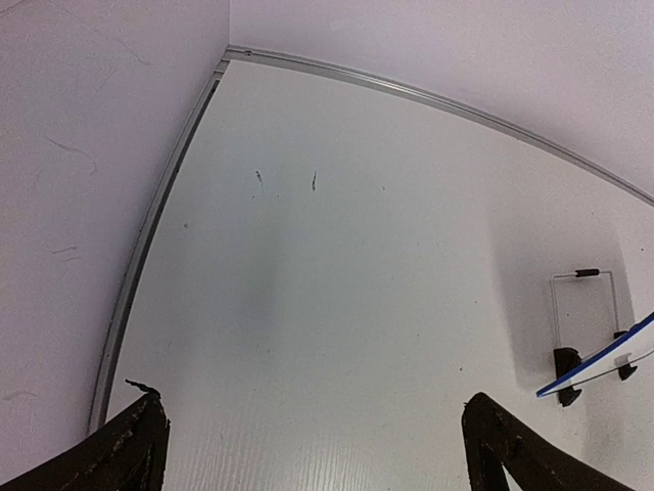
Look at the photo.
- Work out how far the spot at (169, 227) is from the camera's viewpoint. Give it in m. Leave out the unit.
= 0.341
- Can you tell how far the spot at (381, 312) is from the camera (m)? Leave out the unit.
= 0.344
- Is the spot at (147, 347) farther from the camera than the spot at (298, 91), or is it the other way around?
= spot at (298, 91)
